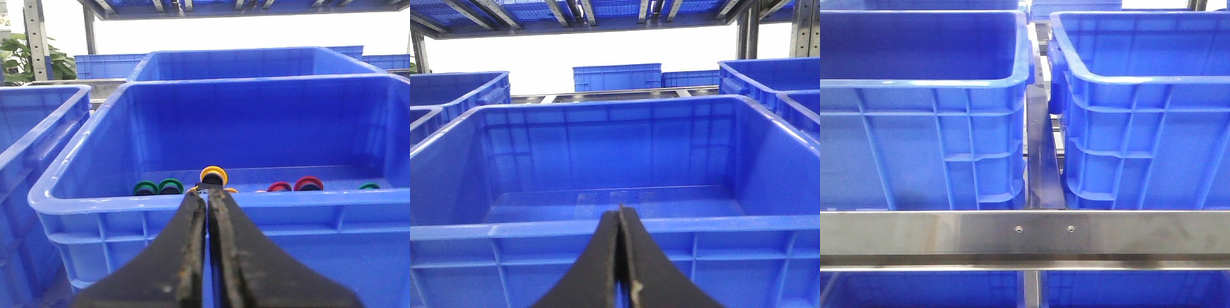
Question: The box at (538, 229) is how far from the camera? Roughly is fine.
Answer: I'd say 22 cm.

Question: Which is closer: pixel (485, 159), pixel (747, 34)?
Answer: It's pixel (485, 159).

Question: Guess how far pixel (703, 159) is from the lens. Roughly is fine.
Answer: About 54 cm.

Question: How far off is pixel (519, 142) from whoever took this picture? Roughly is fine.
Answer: Roughly 53 cm.

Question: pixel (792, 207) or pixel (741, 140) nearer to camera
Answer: Pretty sure it's pixel (792, 207).

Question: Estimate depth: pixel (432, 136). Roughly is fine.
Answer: About 39 cm.

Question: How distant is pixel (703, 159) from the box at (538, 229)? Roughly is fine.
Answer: ~38 cm

